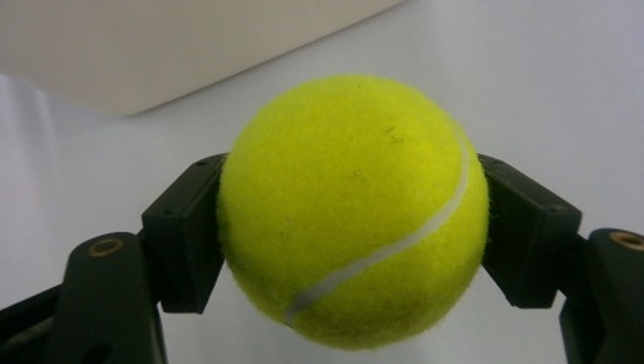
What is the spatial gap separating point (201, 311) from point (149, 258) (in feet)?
0.058

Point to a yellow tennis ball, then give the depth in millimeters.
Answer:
(353,208), 65 millimeters

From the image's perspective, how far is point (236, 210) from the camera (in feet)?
0.250

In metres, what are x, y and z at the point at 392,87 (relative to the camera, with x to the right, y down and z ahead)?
(0.017, -0.023, 0.079)

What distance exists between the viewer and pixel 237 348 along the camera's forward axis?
195mm

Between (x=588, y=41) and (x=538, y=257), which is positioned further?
(x=588, y=41)

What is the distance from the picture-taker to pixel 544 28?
0.211 meters

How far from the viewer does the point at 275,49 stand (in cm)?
19.9

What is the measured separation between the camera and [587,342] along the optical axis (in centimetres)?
6.2

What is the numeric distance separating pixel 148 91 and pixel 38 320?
0.514 ft

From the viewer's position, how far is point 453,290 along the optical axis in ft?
0.230

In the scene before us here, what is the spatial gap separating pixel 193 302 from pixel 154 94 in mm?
160

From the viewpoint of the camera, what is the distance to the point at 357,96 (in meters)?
0.076

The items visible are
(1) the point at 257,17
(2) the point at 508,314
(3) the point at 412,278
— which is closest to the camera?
(3) the point at 412,278

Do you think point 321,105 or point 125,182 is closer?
point 321,105

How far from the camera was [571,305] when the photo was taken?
68mm

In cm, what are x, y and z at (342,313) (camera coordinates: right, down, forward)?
(0.4, 2.6, 6.5)

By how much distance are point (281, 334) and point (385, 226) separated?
0.519 feet
